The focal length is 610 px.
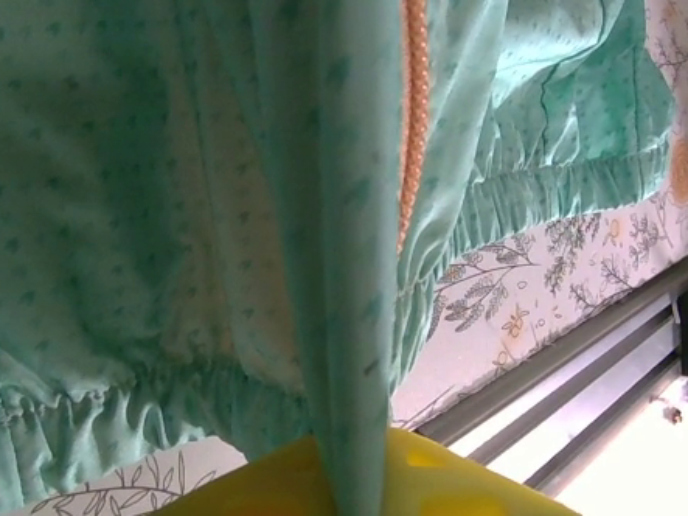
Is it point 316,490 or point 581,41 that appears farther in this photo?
point 581,41

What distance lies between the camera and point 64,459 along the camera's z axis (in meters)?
0.122

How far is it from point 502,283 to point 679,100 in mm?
203

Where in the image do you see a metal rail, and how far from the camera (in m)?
(595, 336), 0.293 m

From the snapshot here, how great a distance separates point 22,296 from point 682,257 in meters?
0.364

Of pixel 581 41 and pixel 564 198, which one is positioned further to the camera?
pixel 564 198

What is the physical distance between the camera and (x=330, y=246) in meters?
0.070

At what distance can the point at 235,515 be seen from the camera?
71 mm

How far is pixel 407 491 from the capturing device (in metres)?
0.073

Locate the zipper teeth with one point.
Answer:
(415, 56)

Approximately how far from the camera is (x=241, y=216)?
4.82 inches

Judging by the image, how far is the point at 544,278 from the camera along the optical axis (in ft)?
0.838

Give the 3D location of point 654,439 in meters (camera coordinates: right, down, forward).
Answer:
(0.180, 0.105, 0.347)

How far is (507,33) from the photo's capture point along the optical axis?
0.175 m

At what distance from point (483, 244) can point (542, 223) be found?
39 mm

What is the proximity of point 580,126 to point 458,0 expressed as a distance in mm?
128

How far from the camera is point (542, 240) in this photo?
0.829 feet

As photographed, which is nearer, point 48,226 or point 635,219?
point 48,226

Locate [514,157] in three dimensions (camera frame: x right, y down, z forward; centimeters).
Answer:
(6.2, -3.7, 21.9)
